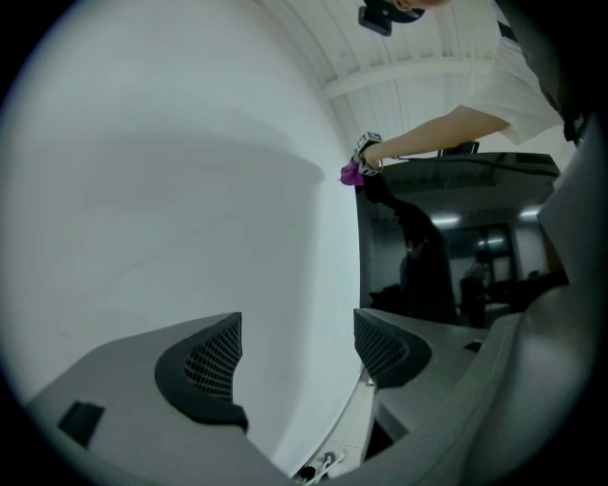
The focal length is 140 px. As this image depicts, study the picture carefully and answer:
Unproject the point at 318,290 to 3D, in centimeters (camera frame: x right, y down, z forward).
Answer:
(5.1, 18.9, 51.0)

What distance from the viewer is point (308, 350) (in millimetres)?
415

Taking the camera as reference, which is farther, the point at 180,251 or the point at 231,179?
the point at 231,179

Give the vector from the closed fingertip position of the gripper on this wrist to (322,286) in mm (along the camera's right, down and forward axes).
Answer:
(60, 126, 427)

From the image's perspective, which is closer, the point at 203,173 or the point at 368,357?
the point at 368,357

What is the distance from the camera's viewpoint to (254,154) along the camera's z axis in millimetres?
322

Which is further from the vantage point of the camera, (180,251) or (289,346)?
(289,346)

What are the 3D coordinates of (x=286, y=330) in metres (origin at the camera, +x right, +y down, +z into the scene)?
(-0.050, 0.245, 0.346)

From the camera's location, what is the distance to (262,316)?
293 mm

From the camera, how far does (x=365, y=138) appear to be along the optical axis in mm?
433

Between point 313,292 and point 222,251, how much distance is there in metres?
0.343

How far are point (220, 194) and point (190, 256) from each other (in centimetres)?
12.9

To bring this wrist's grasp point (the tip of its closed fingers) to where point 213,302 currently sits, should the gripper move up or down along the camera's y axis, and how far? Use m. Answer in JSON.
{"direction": "down", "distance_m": 0.054}

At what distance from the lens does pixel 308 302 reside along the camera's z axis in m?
0.445

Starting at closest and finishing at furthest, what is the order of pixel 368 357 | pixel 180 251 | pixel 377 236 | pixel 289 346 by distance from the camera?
pixel 368 357 < pixel 180 251 < pixel 289 346 < pixel 377 236

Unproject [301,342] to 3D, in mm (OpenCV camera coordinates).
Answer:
(-10, 319, 390)

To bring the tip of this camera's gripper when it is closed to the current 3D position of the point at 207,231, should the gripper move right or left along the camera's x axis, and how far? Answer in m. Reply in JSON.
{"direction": "left", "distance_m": 0.176}

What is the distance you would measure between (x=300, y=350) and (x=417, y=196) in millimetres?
686

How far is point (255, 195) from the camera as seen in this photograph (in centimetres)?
31.8

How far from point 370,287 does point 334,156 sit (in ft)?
3.002

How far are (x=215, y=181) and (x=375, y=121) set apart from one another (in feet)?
6.512

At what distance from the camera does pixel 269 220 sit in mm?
350

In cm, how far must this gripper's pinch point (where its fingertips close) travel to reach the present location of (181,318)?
21.2

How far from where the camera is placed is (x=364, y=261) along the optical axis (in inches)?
19.31

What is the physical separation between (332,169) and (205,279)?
0.885 metres

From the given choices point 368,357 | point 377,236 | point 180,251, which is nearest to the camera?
point 368,357

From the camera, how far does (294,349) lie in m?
0.362
